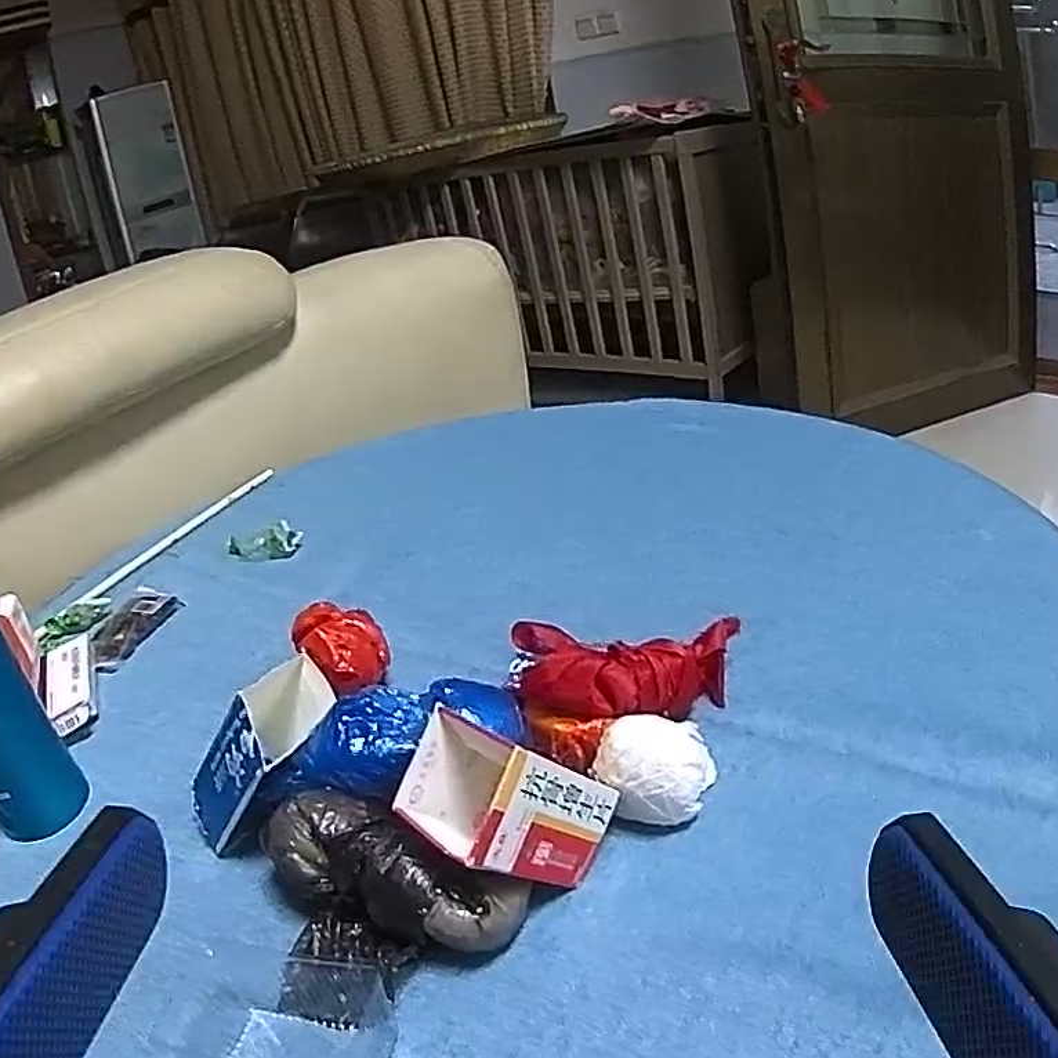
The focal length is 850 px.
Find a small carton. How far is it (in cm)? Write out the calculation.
Pixel: (500, 808)
Edges: (474, 866), (529, 752)
Apparent span = √((529 - 474)² + (866 - 752)²) = 127 px
Physical span ≈ 4.7 cm
Distance = focal length × physical span / apparent span = 850 × 4.7 / 127 = 31.5 cm
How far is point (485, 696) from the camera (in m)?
0.39
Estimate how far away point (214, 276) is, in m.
0.82
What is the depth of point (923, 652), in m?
0.43
